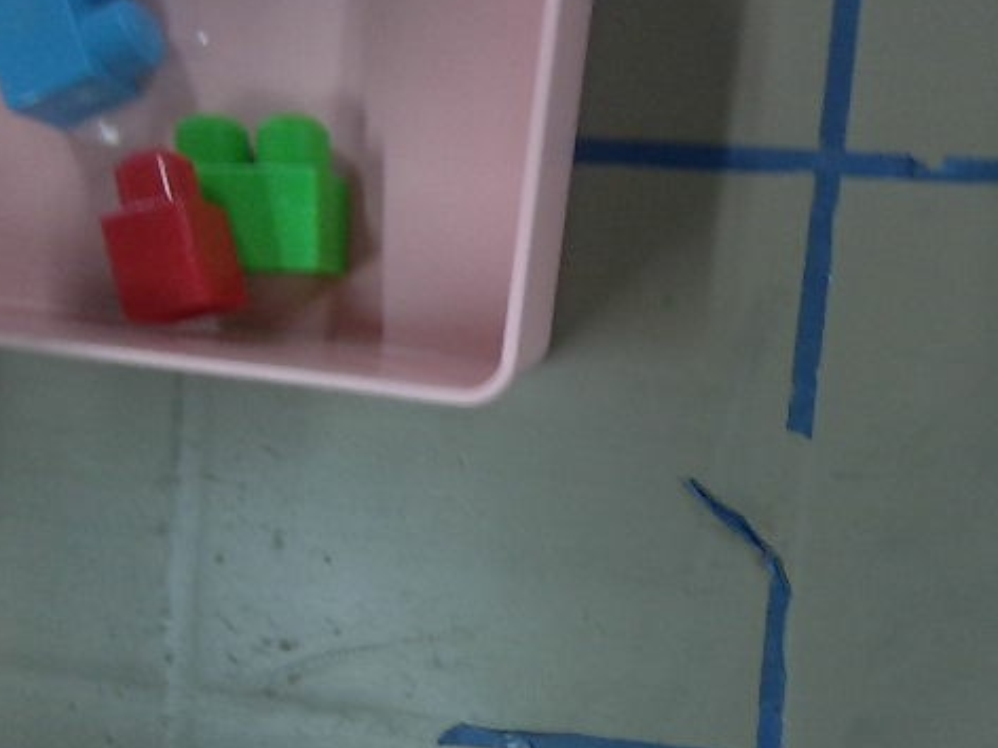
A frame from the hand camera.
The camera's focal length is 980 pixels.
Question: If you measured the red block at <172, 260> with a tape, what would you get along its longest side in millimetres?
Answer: 60 mm

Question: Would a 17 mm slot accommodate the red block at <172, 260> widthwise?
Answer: no

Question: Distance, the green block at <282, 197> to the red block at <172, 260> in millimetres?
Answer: 46 mm

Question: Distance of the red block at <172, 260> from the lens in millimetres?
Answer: 335 mm

